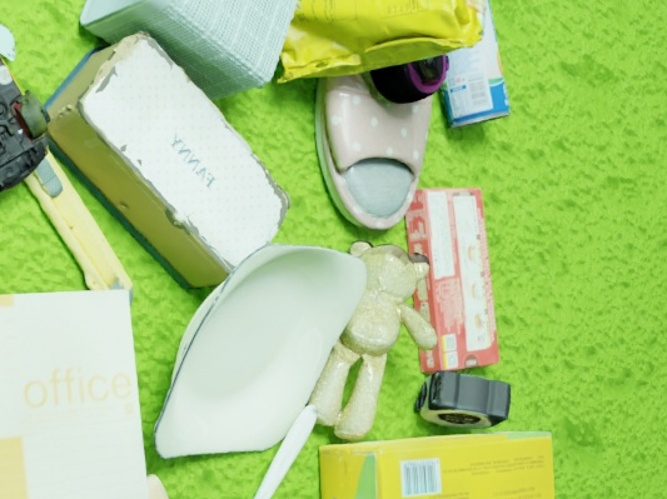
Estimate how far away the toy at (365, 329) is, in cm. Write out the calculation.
Endpoints: (397, 246), (346, 441)
Physical size ≈ 15.4 cm
Apparent size = sqrt((397 - 346)^2 + (441 - 246)^2) = 202 px
Focal length ≈ 1150 px
Depth = focal length * physical size / apparent size = 1150 * 15.4 / 202 = 87.7 cm
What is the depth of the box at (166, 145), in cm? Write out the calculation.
Endpoints: (77, 65), (253, 252)
Physical size ≈ 17.1 cm
Apparent size = sqrt((253 - 77)^2 + (252 - 65)^2) = 257 px
Depth = focal length * physical size / apparent size = 1150 * 17.1 / 257 = 76.5 cm
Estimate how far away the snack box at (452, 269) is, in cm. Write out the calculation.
Endpoints: (440, 188), (460, 370)
Physical size ≈ 15.4 cm
Apparent size = sqrt((460 - 440)^2 + (370 - 188)^2) = 183 px
Depth = focal length * physical size / apparent size = 1150 * 15.4 / 183 = 96.8 cm
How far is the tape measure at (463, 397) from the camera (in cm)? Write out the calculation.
Endpoints: (418, 394), (509, 410)
Physical size ≈ 7.5 cm
Apparent size = sqrt((509 - 418)^2 + (410 - 394)^2) = 92 px
Depth = focal length * physical size / apparent size = 1150 * 7.5 / 92 = 93.8 cm
